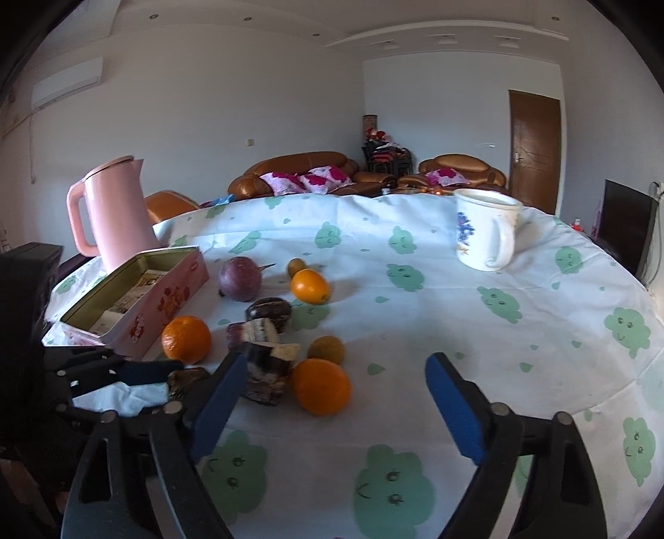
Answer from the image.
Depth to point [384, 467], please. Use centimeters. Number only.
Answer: 11.5
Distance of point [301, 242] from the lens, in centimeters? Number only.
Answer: 41.3
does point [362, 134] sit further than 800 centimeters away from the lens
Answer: Nope.
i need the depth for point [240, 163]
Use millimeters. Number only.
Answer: 2559
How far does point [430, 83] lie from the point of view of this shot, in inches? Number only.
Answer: 116.8
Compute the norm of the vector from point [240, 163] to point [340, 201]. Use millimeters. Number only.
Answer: 2697
